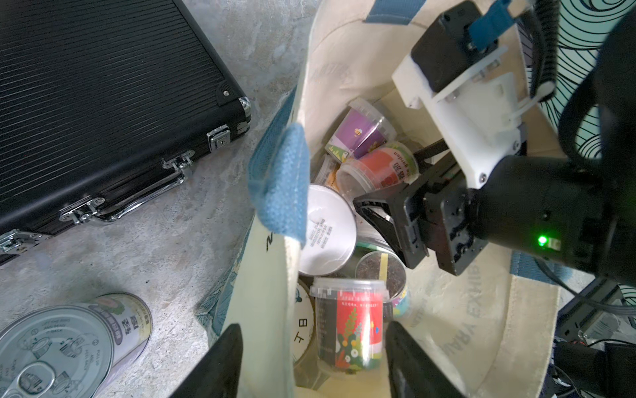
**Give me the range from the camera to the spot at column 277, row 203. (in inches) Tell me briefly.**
Somewhere near 2.7in.

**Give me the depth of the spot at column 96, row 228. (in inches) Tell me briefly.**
Depth: 9.5in.

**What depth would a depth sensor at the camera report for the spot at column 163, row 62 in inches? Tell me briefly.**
Approximately 9.6in.

